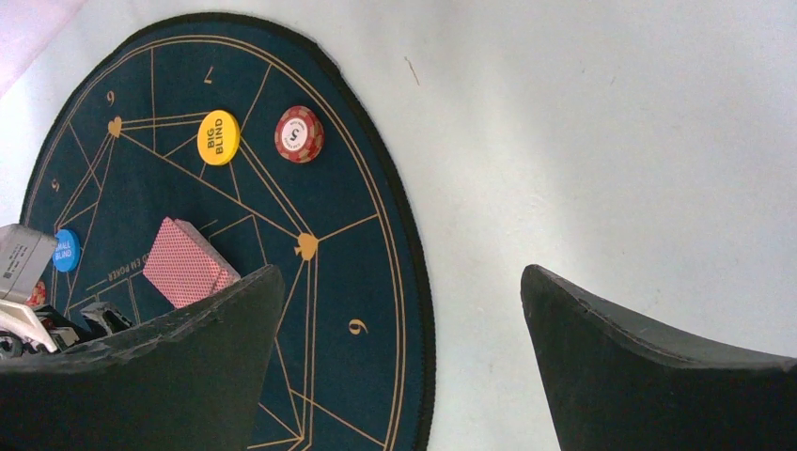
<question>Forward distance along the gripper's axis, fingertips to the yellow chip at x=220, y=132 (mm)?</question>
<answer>218</answer>
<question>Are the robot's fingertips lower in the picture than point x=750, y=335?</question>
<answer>No</answer>
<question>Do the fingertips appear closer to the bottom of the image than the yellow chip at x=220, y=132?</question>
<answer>Yes</answer>
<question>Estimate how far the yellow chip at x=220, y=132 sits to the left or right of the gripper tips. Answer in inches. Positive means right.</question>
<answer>-6.5</answer>
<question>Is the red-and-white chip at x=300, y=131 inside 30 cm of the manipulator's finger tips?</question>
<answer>Yes</answer>
